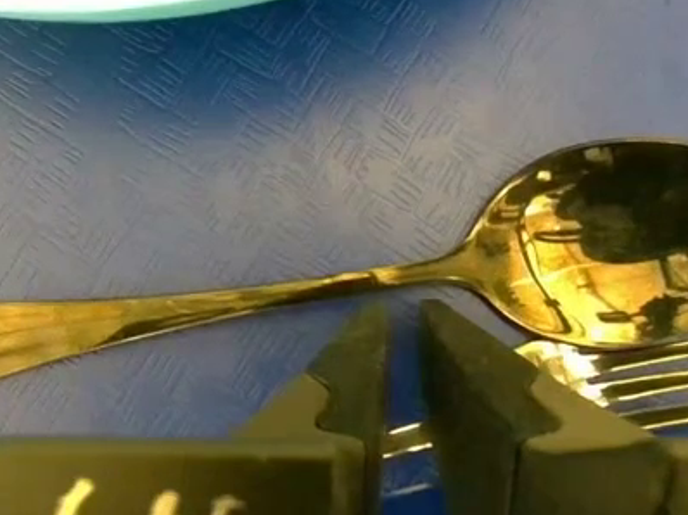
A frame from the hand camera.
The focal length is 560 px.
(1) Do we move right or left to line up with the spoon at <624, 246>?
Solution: It's right for the spoon at <624, 246>.
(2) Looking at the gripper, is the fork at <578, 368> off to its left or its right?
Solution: Right!
